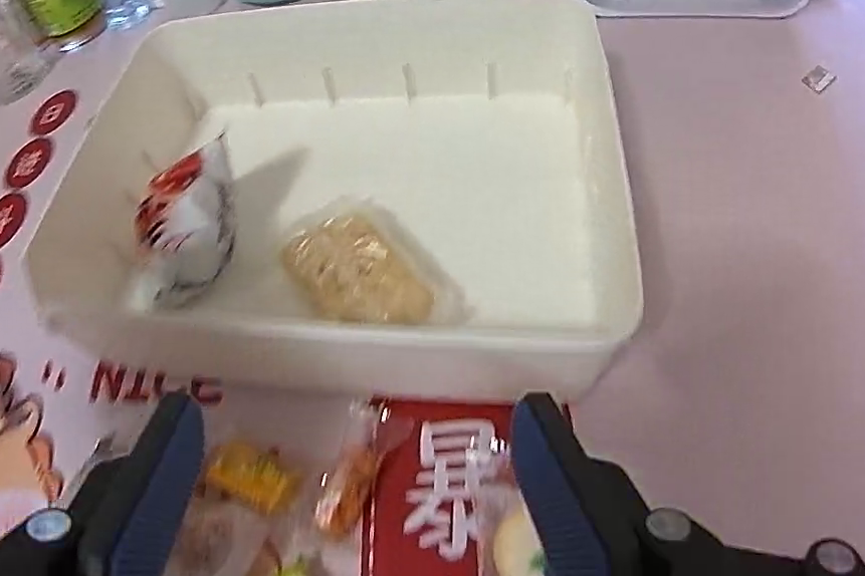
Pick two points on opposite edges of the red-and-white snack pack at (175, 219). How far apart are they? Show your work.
Physical size ≈ 5.8 cm
Edges: (136, 218), (234, 222)
Apparent size = √((234 − 136)² + (222 − 218)²) = 98 px
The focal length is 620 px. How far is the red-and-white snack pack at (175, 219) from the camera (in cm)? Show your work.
Distance = focal length × physical size ÷ apparent size = 620 × 5.8 ÷ 98 = 36.7 cm
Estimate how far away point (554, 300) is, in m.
0.33
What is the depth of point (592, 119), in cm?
33.9
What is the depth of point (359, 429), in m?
0.31
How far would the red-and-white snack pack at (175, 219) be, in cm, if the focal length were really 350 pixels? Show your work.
Distance = focal length × physical size ÷ apparent size = 350 × 5.8 ÷ 98 = 20.7 cm
